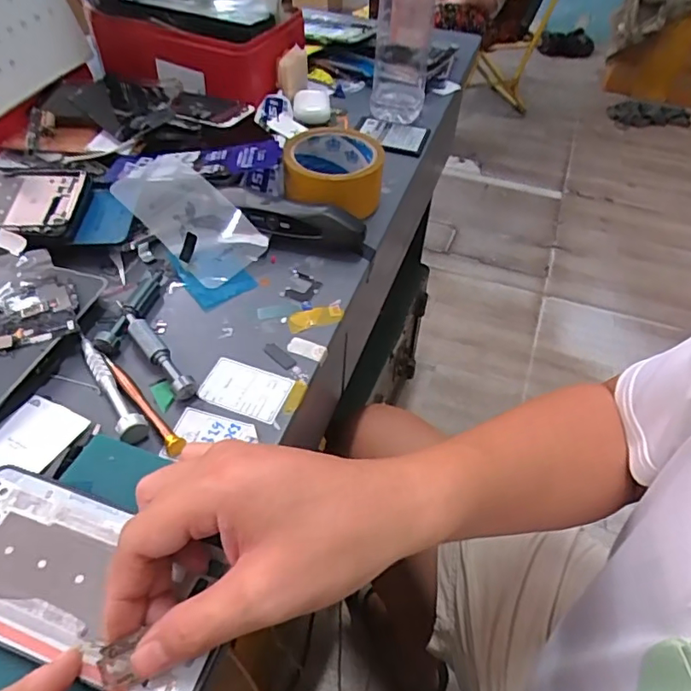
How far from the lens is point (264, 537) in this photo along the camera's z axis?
22.5 cm

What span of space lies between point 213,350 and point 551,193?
1.761 metres

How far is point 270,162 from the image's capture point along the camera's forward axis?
1.706ft

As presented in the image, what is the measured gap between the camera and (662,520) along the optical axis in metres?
0.289

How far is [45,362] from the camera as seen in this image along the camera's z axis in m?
0.384

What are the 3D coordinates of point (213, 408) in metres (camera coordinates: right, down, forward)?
(-0.090, 0.043, 0.370)

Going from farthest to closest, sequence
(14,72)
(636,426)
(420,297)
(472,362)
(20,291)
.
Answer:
(472,362) → (420,297) → (14,72) → (20,291) → (636,426)

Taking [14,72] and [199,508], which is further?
[14,72]

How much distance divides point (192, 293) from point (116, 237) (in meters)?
0.081

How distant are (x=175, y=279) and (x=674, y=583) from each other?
15.60 inches

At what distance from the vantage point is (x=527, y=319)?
1.481 meters

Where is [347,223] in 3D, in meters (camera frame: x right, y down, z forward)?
(0.002, -0.105, 0.464)

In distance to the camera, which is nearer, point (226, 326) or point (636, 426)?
point (636, 426)

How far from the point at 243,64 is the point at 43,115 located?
22.7 cm

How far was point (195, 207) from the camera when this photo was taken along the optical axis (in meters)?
0.480

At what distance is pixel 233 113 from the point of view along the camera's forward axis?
1.953 ft

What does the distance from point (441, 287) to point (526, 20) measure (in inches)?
43.09

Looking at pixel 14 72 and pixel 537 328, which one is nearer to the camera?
pixel 14 72

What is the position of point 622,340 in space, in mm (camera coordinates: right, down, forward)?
(727, -12, 1417)

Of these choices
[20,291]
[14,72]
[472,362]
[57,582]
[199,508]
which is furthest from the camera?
[472,362]

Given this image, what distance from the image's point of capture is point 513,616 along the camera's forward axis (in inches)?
20.06

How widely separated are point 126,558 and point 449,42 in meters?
0.760

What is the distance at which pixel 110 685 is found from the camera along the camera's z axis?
0.781ft
